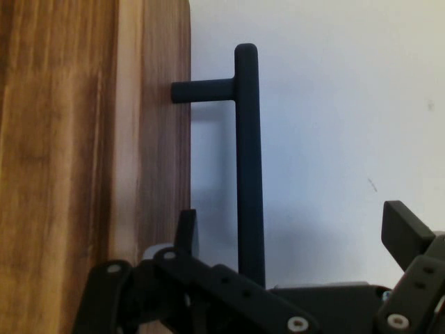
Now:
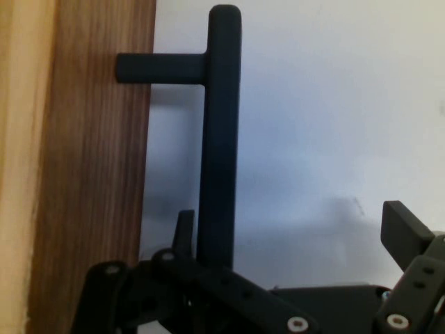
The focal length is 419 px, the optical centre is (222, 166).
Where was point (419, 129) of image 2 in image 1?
[415, 125]
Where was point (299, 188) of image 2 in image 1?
[325, 175]
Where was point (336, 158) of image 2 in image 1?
[353, 151]
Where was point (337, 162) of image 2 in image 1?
[354, 154]
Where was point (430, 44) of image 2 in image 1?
[419, 60]
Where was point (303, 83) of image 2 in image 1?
[322, 96]
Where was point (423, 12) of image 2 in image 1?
[411, 36]
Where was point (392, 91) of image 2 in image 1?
[392, 97]
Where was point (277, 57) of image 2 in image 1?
[301, 77]
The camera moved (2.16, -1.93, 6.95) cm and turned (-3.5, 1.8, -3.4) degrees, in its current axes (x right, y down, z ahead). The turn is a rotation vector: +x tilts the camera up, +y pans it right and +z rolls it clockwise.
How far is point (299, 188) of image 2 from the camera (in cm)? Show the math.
Match in image 1: (325, 175)
Lens distortion: small
Without the rotation = (325, 175) rotated by (3.5, -1.8, 3.4) degrees = (311, 155)
Shift in y = 155 - 188 = -33 px
Pixels from centre = 155 - 166 = -11 px
Depth = (focal length · move down - pixels from centre · move ahead) / shift = (419 · (-1.93) - (-11) · 6.95) / (-33) = (-808.67 - (-76.45)) / (-33) = -732.22 / (-33) = 22.2 cm
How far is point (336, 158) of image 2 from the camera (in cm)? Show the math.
Match in image 1: (353, 151)
Lens distortion: small
Without the rotation = (353, 151) rotated by (3.5, -1.8, 3.4) degrees = (341, 133)
Shift in y = 133 - 158 = -25 px
Pixels from centre = 133 - 166 = -33 px
Depth = (focal length · move down - pixels from centre · move ahead) / shift = (419 · (-1.93) - (-33) · 6.95) / (-25) = (-808.67 - (-229.35)) / (-25) = -579.32 / (-25) = 23.2 cm
